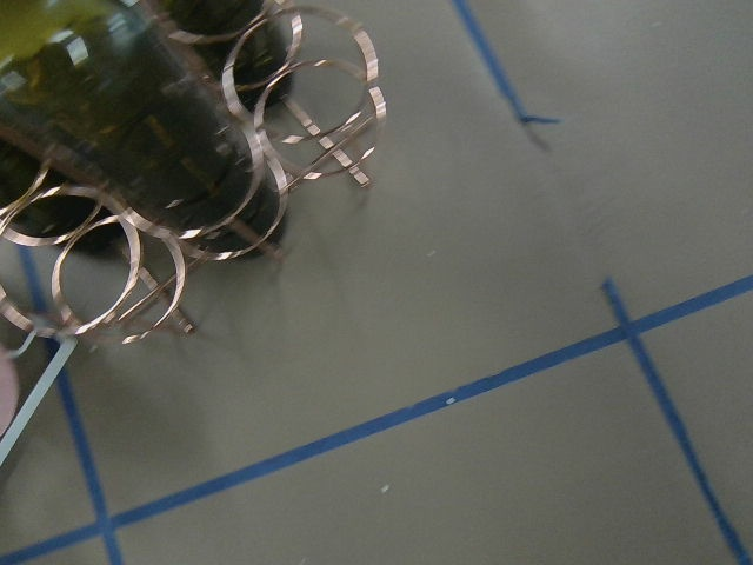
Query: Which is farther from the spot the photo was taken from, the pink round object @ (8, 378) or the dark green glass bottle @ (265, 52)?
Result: the dark green glass bottle
